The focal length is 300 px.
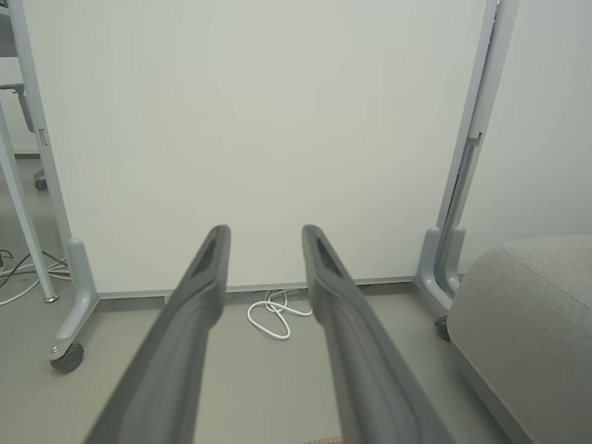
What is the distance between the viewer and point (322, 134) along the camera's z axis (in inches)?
27.81

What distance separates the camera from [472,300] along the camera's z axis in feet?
1.957

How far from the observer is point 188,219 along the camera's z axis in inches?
28.99

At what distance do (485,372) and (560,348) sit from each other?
0.540 feet

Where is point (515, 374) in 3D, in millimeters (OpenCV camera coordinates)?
(350, 243, 493)

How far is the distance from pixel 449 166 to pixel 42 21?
3.168 feet

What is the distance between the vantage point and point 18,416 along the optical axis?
1.774ft

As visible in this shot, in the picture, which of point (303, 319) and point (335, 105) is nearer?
point (335, 105)

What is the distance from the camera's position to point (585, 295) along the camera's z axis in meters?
0.433

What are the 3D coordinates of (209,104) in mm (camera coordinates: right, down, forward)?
(-186, -256, 635)

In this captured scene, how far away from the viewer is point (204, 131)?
0.656m

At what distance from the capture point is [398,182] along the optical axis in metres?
0.793

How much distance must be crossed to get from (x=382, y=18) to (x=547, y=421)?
759mm

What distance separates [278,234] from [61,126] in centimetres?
55.4

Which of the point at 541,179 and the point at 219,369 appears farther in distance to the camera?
the point at 541,179

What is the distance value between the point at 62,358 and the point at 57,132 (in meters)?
0.499

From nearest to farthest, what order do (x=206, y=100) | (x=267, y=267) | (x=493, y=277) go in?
(x=493, y=277) → (x=206, y=100) → (x=267, y=267)

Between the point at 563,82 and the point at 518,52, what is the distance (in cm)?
16.0

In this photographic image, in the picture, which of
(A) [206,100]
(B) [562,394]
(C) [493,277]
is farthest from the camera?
(A) [206,100]

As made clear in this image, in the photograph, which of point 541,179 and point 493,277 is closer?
point 493,277

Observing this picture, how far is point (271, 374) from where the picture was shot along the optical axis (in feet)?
2.238

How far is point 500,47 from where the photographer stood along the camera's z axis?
69.3 cm

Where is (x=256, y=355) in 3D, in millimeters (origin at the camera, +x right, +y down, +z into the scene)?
(-95, 324, 729)
